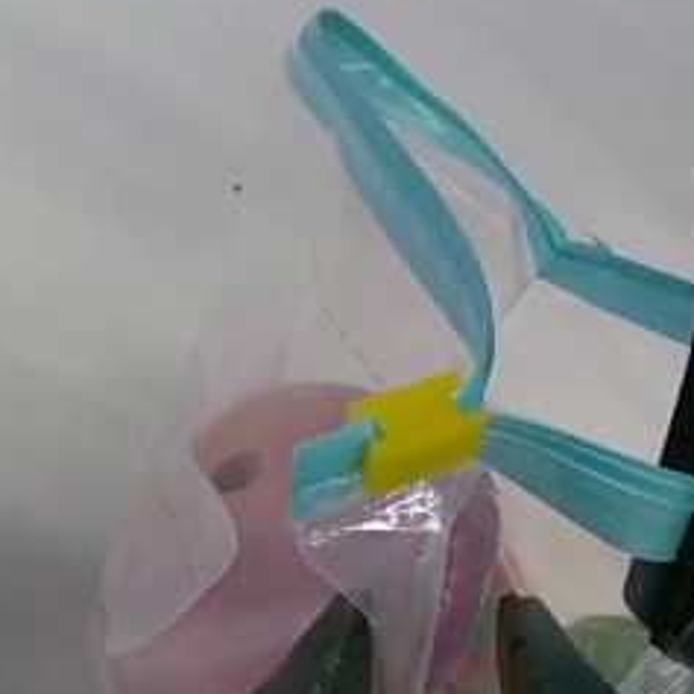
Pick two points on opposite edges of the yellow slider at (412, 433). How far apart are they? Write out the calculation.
True span ≈ 1.5 cm
Edges: (367, 447), (485, 412)
Span in pixels = √((485 − 367)² + (447 − 412)²) = 123 px
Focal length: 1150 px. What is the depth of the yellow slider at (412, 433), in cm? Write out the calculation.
Depth = focal length × true span ÷ span in pixels = 1150 × 1.5 ÷ 123 = 14.0 cm
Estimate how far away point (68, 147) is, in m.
0.370
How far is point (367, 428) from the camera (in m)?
0.133
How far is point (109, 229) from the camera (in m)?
0.365
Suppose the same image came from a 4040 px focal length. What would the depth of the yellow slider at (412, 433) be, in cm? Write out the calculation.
Depth = focal length × true span ÷ span in pixels = 4040 × 1.5 ÷ 123 = 49.3 cm
